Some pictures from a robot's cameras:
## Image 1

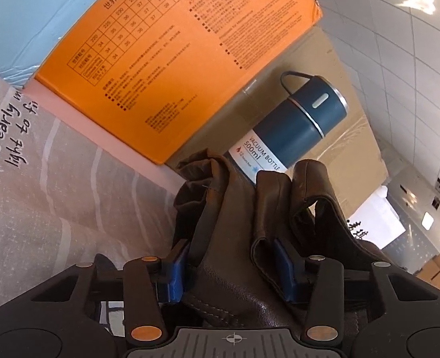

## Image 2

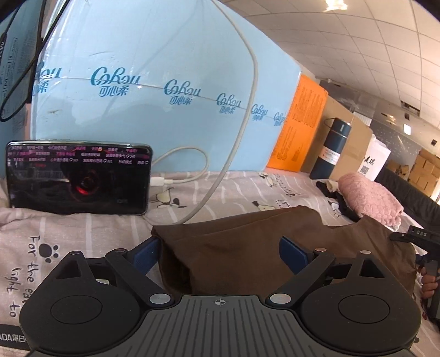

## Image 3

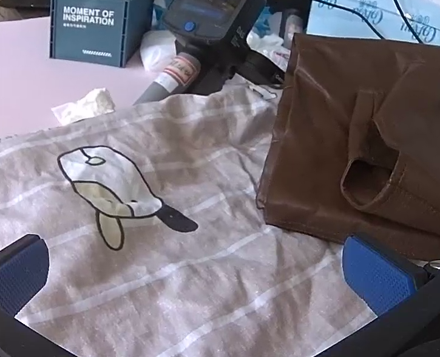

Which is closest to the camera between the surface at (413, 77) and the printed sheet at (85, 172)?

the printed sheet at (85, 172)

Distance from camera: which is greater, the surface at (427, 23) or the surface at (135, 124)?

the surface at (427, 23)

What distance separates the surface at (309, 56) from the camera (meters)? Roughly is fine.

around 0.37m

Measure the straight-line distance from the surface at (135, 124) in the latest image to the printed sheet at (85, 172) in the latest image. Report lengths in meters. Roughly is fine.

around 0.07m

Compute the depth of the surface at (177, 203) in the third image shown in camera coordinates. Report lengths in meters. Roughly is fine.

around 0.31m

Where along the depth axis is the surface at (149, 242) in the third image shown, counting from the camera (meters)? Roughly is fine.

around 0.27m

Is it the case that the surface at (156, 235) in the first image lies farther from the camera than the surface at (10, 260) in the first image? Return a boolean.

true

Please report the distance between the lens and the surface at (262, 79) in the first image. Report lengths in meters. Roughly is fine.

around 0.35m

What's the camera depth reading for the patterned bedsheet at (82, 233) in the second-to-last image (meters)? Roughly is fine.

around 0.15m

